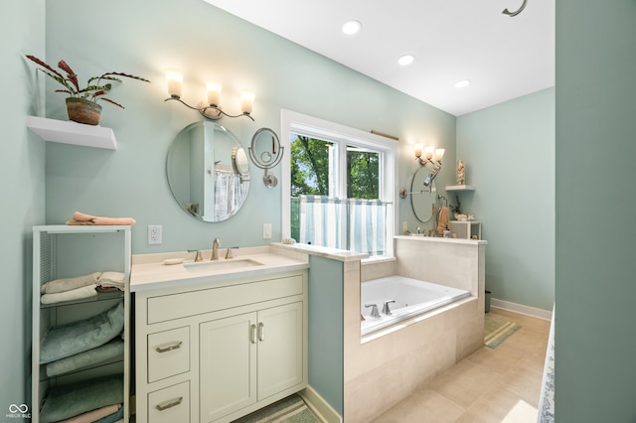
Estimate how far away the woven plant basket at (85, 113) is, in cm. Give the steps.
Opposite edges: (66, 110), (102, 110)
Physical size ~ 18.2 cm
Size in the image = 102 - 66 = 36 px
Focal length ~ 260 px
Depth = focal length * physical size / size in the image = 260 * 18.2 / 36 = 131.4 cm
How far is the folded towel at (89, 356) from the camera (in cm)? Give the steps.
Opposite edges: (45, 376), (124, 347)
Physical size ~ 39.7 cm
Size in the image = sqrt((124 - 45)**2 + (376 - 347)**2) = 84 px
Depth = focal length * physical size / size in the image = 260 * 39.7 / 84 = 122.9 cm
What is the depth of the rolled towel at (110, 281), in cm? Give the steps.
Opposite edges: (98, 278), (125, 283)
Physical size ~ 13.7 cm
Size in the image = sqrt((125 - 98)**2 + (283 - 278)**2) = 27 px
Depth = focal length * physical size / size in the image = 260 * 13.7 / 27 = 131.9 cm
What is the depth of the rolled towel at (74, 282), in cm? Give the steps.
Opposite edges: (40, 289), (98, 278)
Physical size ~ 29.7 cm
Size in the image = sqrt((98 - 40)**2 + (289 - 278)**2) = 59 px
Depth = focal length * physical size / size in the image = 260 * 29.7 / 59 = 130.9 cm
